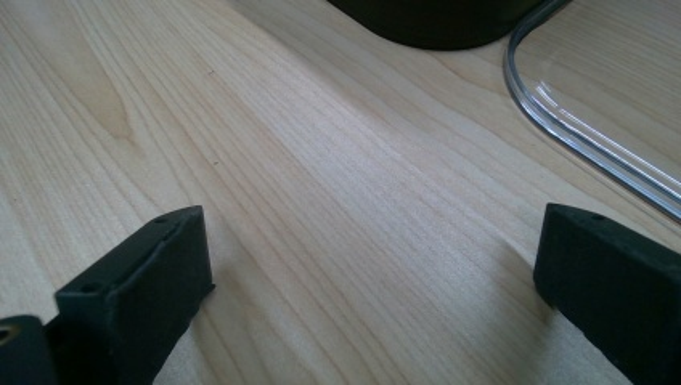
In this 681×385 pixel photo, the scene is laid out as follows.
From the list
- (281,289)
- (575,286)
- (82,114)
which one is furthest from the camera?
(82,114)

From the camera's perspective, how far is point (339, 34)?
14.3 centimetres

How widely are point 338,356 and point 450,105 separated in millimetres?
92

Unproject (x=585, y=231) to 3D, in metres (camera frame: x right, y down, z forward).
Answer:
(0.048, 0.008, 0.068)

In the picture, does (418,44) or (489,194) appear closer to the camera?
(489,194)

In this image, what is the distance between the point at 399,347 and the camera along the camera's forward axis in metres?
0.09

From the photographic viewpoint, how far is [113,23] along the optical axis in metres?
0.15

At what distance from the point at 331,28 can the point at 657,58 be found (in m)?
0.13

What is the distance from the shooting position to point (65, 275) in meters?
0.10

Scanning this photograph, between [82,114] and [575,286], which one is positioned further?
[82,114]

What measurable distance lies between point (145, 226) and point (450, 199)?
0.08m

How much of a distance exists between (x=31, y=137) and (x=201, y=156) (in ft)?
0.20

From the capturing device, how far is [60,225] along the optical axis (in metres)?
0.10

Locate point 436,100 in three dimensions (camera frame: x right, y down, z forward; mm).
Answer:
(35, -33, 127)

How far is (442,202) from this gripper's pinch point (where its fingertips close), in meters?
0.02

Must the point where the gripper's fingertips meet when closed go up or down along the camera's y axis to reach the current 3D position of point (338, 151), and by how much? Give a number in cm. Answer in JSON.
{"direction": "up", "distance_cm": 2.0}

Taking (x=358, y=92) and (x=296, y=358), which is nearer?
(x=296, y=358)

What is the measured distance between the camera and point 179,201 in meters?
0.11

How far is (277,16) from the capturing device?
0.486 ft

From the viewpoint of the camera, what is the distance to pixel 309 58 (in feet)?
0.45

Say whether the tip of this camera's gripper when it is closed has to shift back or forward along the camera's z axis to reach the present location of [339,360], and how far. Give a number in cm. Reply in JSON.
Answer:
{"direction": "back", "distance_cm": 2.5}

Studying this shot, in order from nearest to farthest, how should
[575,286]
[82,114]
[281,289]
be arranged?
[575,286], [281,289], [82,114]

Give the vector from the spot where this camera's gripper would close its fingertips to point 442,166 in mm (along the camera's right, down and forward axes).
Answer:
(25, -15, 2)

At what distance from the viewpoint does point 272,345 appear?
8.9cm

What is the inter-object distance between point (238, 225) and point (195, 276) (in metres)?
0.03

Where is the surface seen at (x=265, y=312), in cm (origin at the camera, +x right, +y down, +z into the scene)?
(-2.0, 3.2, 9.3)
